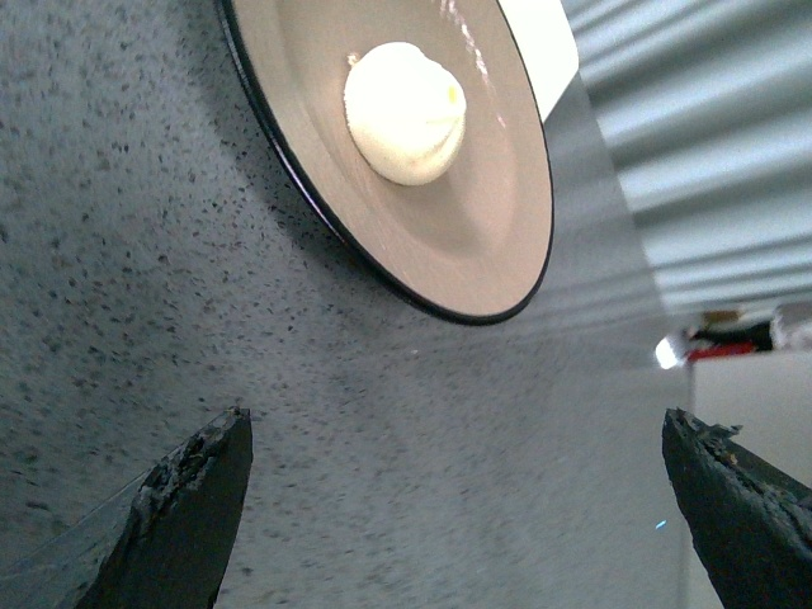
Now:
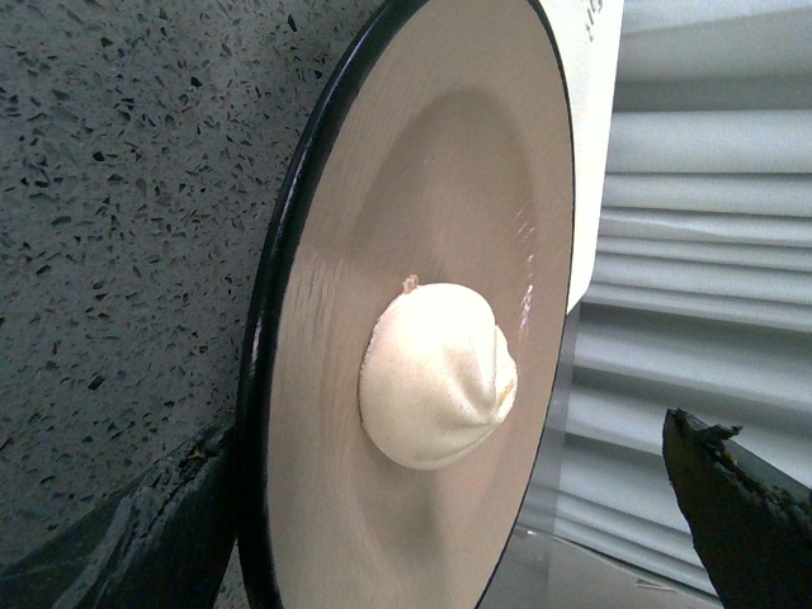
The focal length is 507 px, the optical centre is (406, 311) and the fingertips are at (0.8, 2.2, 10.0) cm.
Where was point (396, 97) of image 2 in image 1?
out of view
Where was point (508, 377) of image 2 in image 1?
[449, 83]
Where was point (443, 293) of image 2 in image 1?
[378, 50]
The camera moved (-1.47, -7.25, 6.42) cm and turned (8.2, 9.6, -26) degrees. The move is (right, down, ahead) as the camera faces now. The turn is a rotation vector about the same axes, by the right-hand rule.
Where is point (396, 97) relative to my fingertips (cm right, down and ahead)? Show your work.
In image 1: out of view, so can't triangulate
Depth ≈ 10.6 cm
Right of the camera = (x - centre x) * depth / focal length = (396 - 406) * 10.6 / 507 = -0.2 cm
Down from the camera = (y - centre y) * depth / focal length = (97 - 311) * 10.6 / 507 = -4.5 cm
From the fingertips = (right, down, depth) - fingertips = (-0.2, -4.5, 10.6) - (0.8, 2.2, 10.0) = (-1.0, -6.7, 0.6) cm
Is that point where the fingertips would close? no
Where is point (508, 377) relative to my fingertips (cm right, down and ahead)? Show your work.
In image 1: (449, 83)
Lens distortion: small
With the camera's turn undone = (449, 83) rotated by (-8.2, -9.6, 26) degrees = (441, 186)
Parallax in y = 186 - 377 = -191 px
Pixels from centre = 186 - 311 = -125 px
Depth = (focal length * move down - pixels from centre * move ahead) / parallax = (507 * (-7.25) - (-125) * 6.42) / (-191) = (-3675.75 - (-802.5)) / (-191) = -2873.25 / (-191) = 15.0 cm
Right of the camera = (x - centre x) * depth / focal length = (508 - 406) * 15.0 / 507 = 3.0 cm
Down from the camera = (y - centre y) * depth / focal length = (377 - 311) * 15.0 / 507 = 2.0 cm
From the fingertips = (right, down, depth) - fingertips = (3.0, 2.0, 15.0) - (0.8, 2.2, 10.0) = (2.2, -0.2, 5.0) cm
Is that point where the fingertips would close? no
